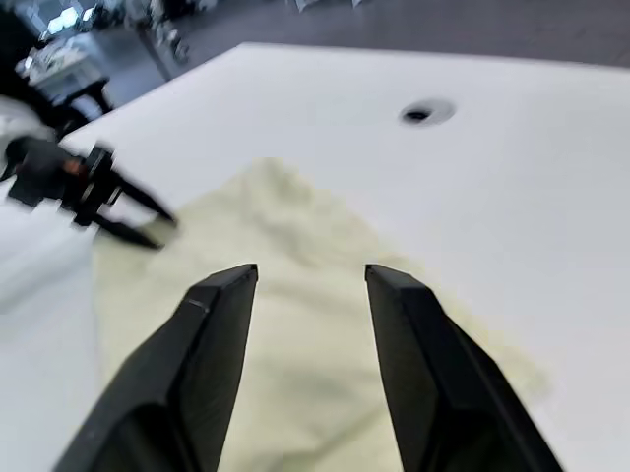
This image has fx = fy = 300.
The camera's distance to the point at (434,300) comes out to 6.9cm.
Comparing the T-shirt @ (296,325) with the point at (117,437), the nearer to the camera is the point at (117,437).
Between the point at (437,302) and the point at (295,250), the one more in the foreground is the point at (437,302).
Relative to the camera, the point at (535,377) sits at a depth of 16.4cm.
In camera coordinates, the point at (261,242) has a depth of 30.5cm.
As far as I can tell, the point at (356,244) is 26.4cm from the camera.
The direct distance between the T-shirt @ (296,325) and the point at (261,242) works out to 10.9cm.
